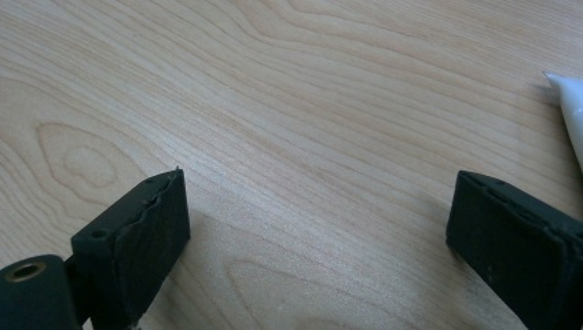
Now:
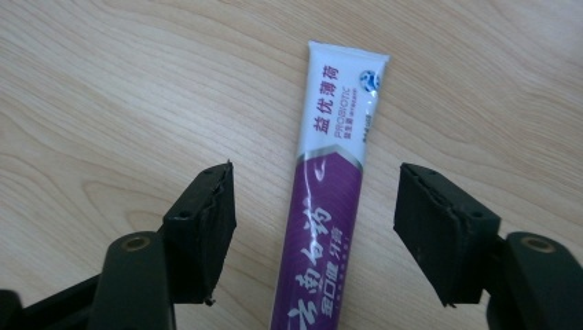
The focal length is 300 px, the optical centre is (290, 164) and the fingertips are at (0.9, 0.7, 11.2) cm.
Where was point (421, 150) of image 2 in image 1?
out of view
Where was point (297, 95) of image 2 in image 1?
[540, 143]
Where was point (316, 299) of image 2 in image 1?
out of view
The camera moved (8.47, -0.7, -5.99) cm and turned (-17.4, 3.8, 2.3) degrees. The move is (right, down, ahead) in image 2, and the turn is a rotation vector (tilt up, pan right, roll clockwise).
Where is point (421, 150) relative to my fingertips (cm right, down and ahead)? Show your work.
Same point in image 1: out of view, so can't triangulate
Depth by eye ≈ 17.2 cm
Right of the camera = (x − centre x) × depth ÷ focal length = (421 − 290) × 17.2 ÷ 300 = 7.5 cm
Down from the camera = (y − centre y) × depth ÷ focal length = (150 − 164) × 17.2 ÷ 300 = -0.8 cm
Offset = (right, down, depth) − fingertips = (7.5, -0.8, 17.2) − (0.9, 0.7, 11.2) = (6.6, -1.5, 6.0) cm
Between the fingers? no
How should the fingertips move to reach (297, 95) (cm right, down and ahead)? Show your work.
Same point in image 1: (540, 143)
Lens distortion: small
Corrected for the turn = (540, 143) rotated by (17.4, -3.8, -2.3) degrees = (522, 40)
Parallax in x = 522 − 297 = 225 px
Pixels from centre = 522 − 290 = 232 px
Depth = (focal length × move right − pixels from centre × move ahead) ÷ parallax = (300 × 8.47 − 232 × (-5.99)) ÷ 225 = (2541 − (-1389.68)) ÷ 225 = 3930.68 ÷ 225 = 17.5 cm
Right of the camera = (x − centre x) × depth ÷ focal length = (297 − 290) × 17.5 ÷ 300 = 0.4 cm
Down from the camera = (y − centre y) × depth ÷ focal length = (95 − 164) × 17.5 ÷ 300 = -4.0 cm
Offset = (right, down, depth) − fingertips = (0.4, -4.0, 17.5) − (0.9, 0.7, 11.2) = (-0.5, -4.7, 6.3) cm
Between the fingers? no
